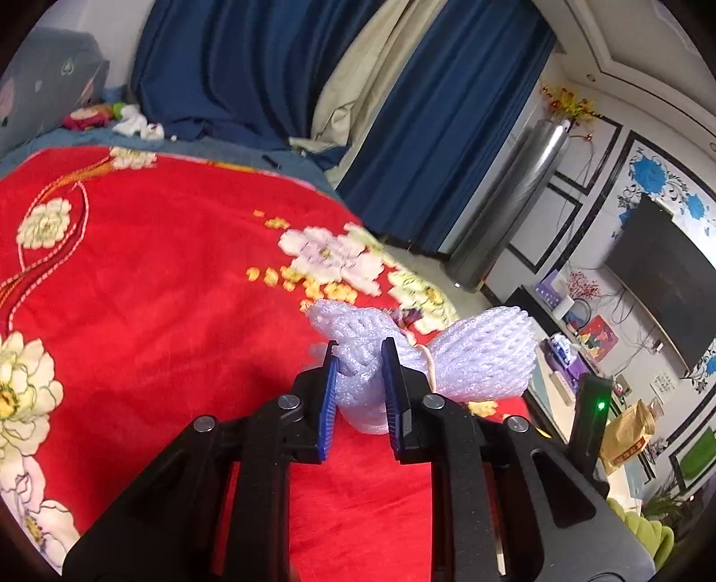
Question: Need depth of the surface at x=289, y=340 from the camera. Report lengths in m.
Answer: Roughly 0.25 meters.

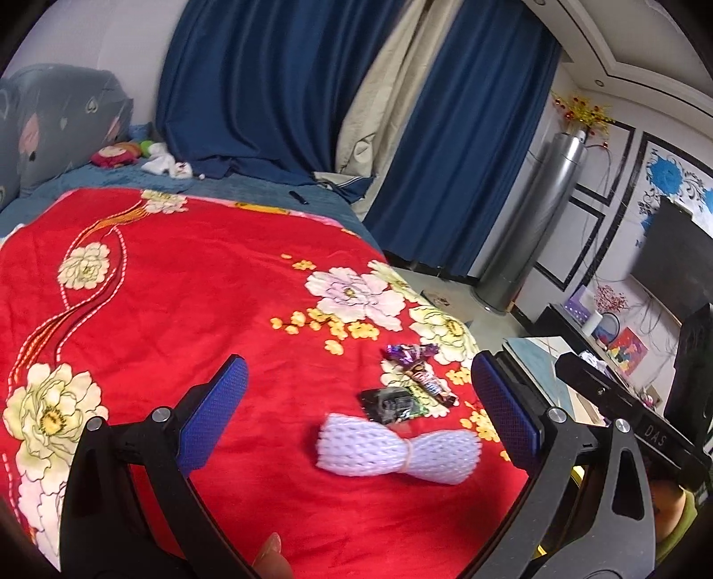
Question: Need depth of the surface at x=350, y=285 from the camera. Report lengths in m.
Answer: Roughly 0.48 meters.

